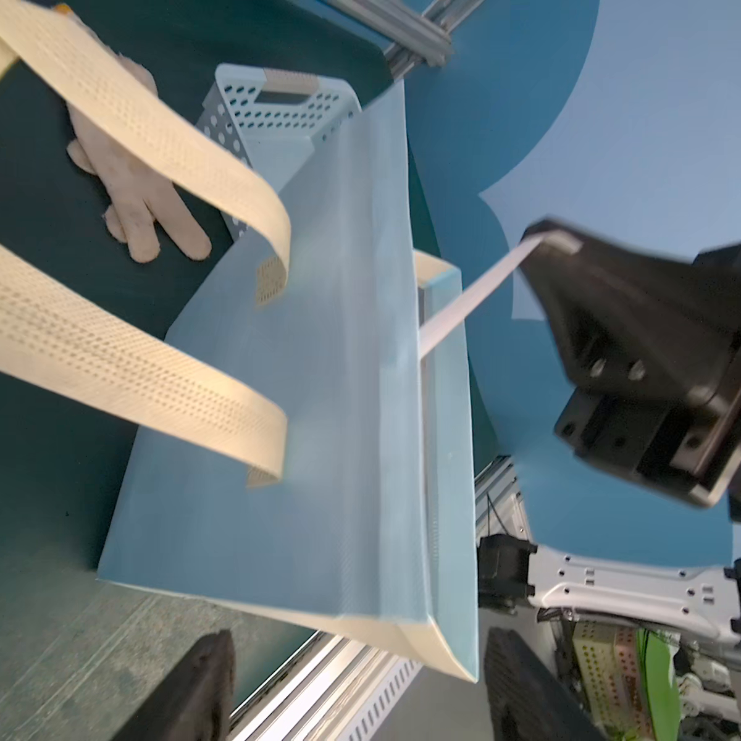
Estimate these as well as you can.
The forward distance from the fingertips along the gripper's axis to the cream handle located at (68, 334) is 3.9 centimetres.
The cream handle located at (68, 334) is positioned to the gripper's left.
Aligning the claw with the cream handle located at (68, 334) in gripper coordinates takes 7.5 centimetres left and 5.5 centimetres up.
